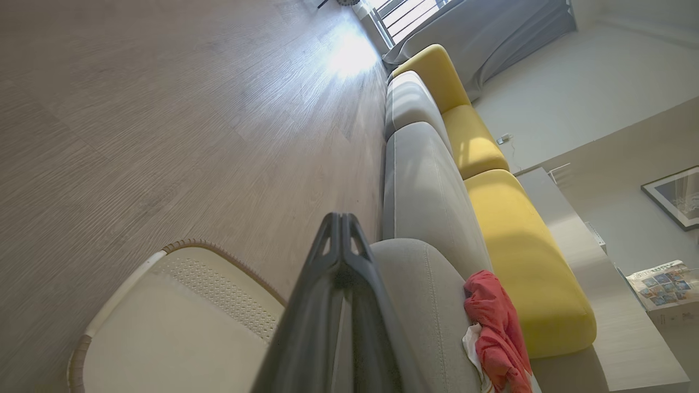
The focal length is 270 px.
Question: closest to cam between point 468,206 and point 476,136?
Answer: point 468,206

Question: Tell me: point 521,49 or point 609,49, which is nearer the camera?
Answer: point 609,49

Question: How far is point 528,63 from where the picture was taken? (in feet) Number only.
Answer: 10.6

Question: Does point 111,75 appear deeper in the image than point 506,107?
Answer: no

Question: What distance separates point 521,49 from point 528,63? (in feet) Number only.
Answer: 0.6

